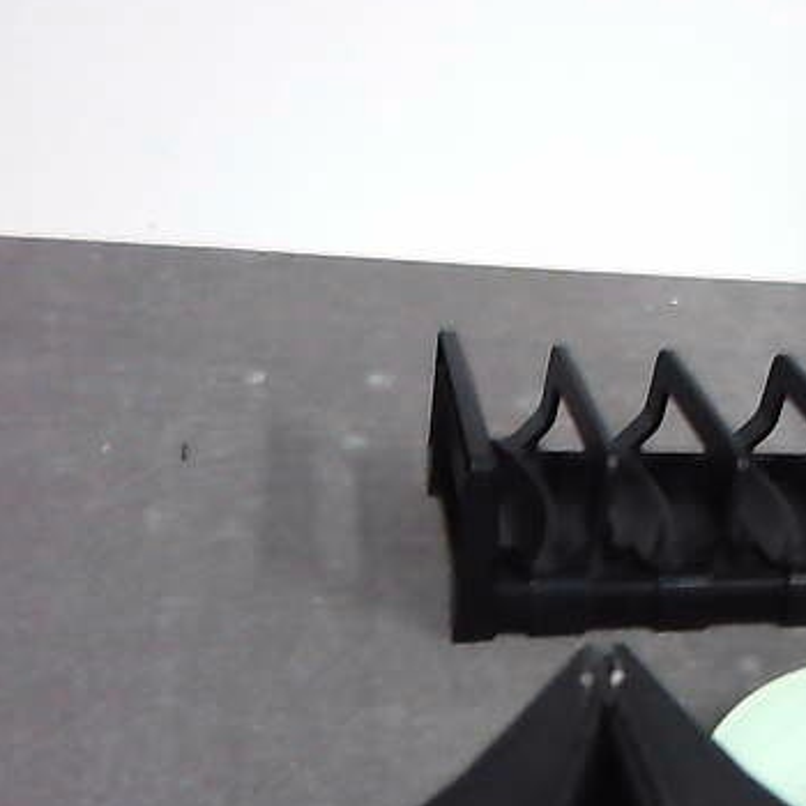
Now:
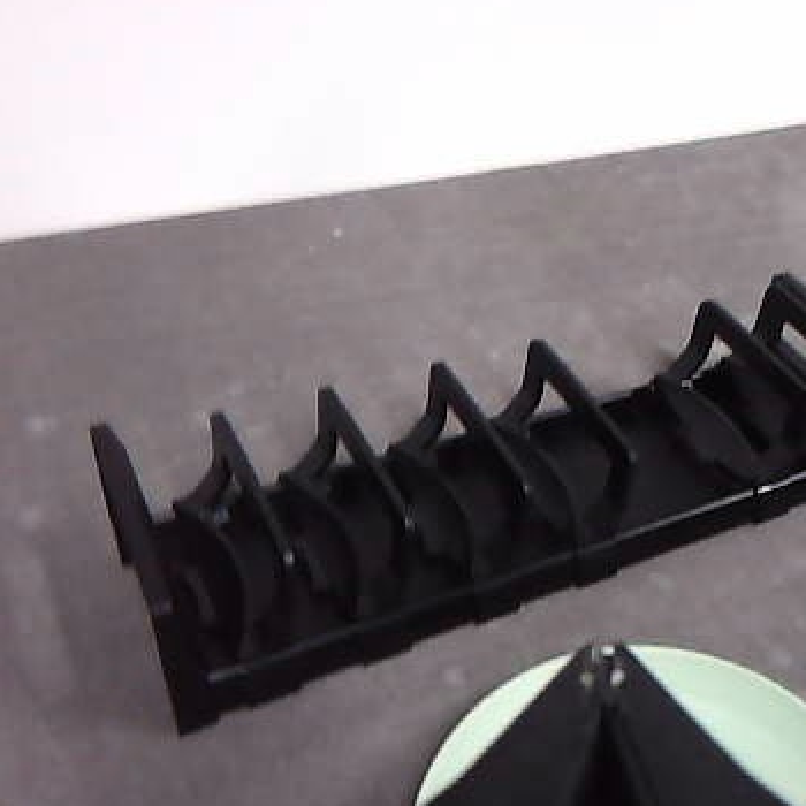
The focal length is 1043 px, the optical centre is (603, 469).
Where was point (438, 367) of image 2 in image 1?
[783, 359]
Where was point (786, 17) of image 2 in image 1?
out of view
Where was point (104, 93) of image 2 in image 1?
[500, 137]
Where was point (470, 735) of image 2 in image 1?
[775, 704]
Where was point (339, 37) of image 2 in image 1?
[716, 123]
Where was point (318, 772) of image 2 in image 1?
hidden
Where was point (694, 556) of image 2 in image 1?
out of view
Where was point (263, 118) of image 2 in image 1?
[629, 189]
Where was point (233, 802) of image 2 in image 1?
[494, 715]
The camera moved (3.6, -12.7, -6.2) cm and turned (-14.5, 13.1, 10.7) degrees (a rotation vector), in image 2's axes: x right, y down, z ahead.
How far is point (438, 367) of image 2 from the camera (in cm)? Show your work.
Same point in image 1: (783, 359)
Lens distortion: small
Without the rotation = (783, 359) rotated by (14.5, -13.1, -10.7) degrees = (496, 71)
Shift in y = 71 - 367 = -296 px
Pixels from centre = 71 - 469 = -398 px
Depth = (focal length × move down - pixels from centre × move ahead) / shift = (1043 × (-12.7) - (-398) × (-6.2)) / (-296) = (-13246.1 - 2467.6) / (-296) = -15713.7 / (-296) = 53.1 cm
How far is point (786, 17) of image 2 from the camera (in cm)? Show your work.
Same point in image 1: out of view, so can't triangulate
Depth by eye ≈ 91.1 cm
